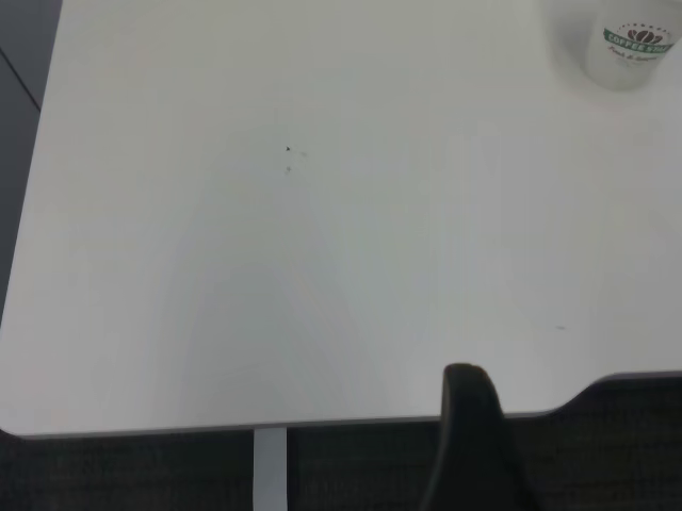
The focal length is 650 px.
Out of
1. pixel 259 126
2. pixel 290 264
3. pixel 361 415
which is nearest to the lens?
pixel 361 415

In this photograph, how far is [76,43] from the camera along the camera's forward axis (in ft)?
2.056

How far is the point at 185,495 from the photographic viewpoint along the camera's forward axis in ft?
4.357

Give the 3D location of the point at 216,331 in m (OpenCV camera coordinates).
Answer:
(-0.100, 0.052, 0.497)

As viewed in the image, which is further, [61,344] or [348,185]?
[348,185]

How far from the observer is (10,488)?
53.01 inches

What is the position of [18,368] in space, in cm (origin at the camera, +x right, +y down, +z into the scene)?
(-24.4, 7.8, 48.8)

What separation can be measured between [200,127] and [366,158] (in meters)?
0.150

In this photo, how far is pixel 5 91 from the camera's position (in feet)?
2.443

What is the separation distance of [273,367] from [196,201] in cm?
16.1

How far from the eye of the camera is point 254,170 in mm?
559

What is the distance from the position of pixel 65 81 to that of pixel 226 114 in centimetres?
15.6

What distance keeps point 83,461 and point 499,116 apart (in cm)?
117.1

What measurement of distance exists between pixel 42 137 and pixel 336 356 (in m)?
0.331

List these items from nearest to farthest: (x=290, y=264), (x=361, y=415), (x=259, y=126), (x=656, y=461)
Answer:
(x=361, y=415), (x=290, y=264), (x=259, y=126), (x=656, y=461)

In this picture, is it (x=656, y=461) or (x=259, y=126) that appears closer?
(x=259, y=126)

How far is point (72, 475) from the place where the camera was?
1.352 meters

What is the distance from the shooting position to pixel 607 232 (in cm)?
52.7

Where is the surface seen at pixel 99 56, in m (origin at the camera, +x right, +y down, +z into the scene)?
(-0.233, -0.194, 0.619)

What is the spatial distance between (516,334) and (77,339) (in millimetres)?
330

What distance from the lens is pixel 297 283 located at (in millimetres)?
513

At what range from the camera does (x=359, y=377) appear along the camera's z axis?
18.86 inches

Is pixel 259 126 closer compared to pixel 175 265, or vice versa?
pixel 175 265
